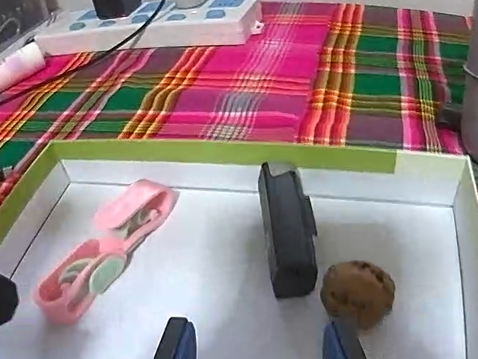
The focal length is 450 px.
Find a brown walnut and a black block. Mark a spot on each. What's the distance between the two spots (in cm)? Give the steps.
Brown walnut: pixel (358, 287), depth ≈ 17.3 cm
Black block: pixel (288, 229), depth ≈ 19.5 cm
Gap in the image plane ≈ 3.5 cm
Depth gap = 19.5 - 17.3 = 2.2 cm
Total distance = √(gap in the image plane² + depth gap²) = √(3.5² + 2.2²) = 4.1 cm
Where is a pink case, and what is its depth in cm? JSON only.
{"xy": [106, 251], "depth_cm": 21.3}
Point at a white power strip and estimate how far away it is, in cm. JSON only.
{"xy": [161, 25], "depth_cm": 39.9}
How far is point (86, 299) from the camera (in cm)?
20.6
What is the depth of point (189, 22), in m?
0.392
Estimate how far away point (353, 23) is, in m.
0.412
